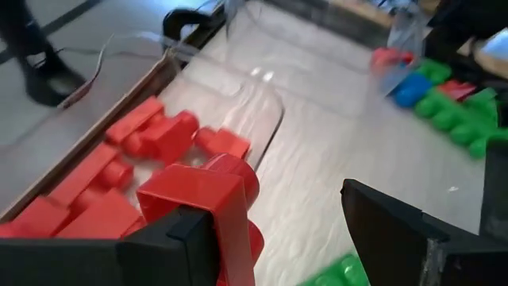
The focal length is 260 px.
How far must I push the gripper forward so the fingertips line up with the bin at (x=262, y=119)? 24.0 cm
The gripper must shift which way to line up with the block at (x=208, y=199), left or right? left
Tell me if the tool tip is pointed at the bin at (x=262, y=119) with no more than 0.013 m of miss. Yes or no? no
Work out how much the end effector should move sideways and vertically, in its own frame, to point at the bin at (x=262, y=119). left by 0.3 cm and down by 3.0 cm
